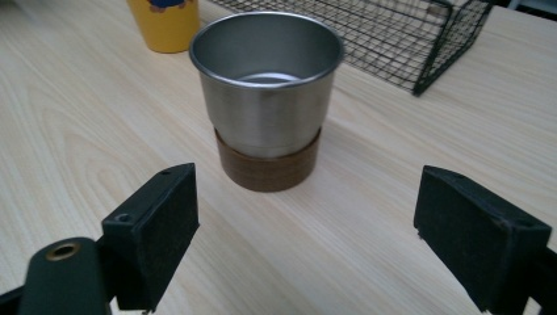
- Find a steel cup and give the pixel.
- (267, 99)
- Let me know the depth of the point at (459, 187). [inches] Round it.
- 3 in.
